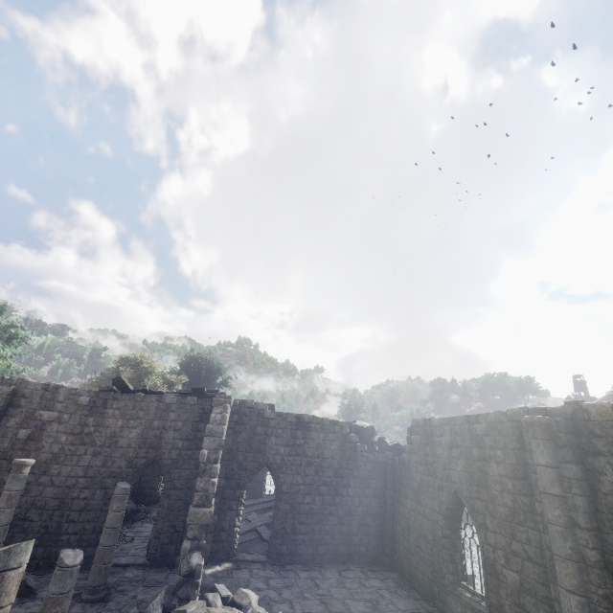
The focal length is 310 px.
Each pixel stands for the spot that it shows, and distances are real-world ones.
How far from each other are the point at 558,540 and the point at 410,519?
7.84 metres

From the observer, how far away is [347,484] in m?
16.0

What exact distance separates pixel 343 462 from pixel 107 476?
1120 centimetres

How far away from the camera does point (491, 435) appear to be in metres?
10.7

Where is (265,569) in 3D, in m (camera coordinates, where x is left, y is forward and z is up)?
(1.78, 13.42, -11.51)

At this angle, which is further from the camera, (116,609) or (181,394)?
(181,394)

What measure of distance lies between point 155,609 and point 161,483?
16175 mm

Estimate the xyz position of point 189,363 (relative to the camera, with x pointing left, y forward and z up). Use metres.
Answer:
(15.53, 40.56, -7.54)

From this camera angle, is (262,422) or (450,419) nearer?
(450,419)

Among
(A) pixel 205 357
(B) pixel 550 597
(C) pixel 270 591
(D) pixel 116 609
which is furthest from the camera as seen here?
(A) pixel 205 357

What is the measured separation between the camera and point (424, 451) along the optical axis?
46.1ft

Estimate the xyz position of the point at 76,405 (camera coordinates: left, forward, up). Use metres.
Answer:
(10.84, 14.42, -4.66)

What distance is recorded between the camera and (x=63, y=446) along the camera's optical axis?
1373cm

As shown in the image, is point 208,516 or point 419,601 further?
point 419,601

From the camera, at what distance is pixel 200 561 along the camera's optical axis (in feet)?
29.7

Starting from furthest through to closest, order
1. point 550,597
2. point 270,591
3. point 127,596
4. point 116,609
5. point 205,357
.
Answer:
point 205,357
point 270,591
point 127,596
point 116,609
point 550,597

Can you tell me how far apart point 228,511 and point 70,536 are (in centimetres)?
636

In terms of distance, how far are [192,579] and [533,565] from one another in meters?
9.77

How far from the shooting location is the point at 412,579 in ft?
43.7

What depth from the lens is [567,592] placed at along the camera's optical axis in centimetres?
729

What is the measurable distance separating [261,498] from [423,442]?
14.1 meters

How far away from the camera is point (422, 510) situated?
13508 mm

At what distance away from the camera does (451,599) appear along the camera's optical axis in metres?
11.2
